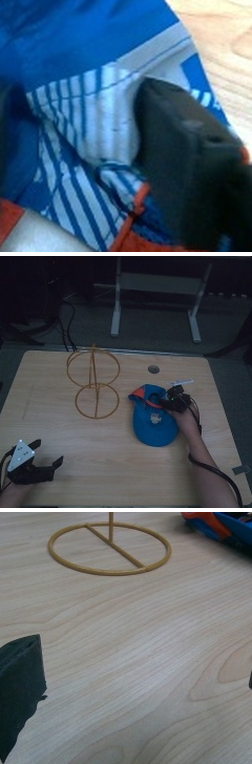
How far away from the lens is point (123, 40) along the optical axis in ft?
0.301

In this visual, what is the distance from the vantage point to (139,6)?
93 millimetres

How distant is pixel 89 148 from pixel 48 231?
0.021 meters

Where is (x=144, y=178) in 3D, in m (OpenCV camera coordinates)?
(0.004, 0.012, 0.092)

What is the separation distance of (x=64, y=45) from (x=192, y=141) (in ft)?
0.124

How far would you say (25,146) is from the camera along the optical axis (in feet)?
0.305

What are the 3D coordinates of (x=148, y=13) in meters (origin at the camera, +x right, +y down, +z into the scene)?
(0.005, -0.027, 0.094)

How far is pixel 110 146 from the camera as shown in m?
0.092

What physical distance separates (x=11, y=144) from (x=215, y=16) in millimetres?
83

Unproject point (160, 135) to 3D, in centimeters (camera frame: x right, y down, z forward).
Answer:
(0.7, 0.2, 8.4)

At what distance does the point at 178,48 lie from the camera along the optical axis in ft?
0.328

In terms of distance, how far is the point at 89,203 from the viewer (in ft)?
0.292

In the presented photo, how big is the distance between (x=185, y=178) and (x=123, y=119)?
23 mm

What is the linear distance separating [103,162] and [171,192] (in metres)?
0.019

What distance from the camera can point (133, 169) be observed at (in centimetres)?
9.3

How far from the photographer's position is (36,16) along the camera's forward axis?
0.289 ft

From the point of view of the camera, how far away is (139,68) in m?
0.094
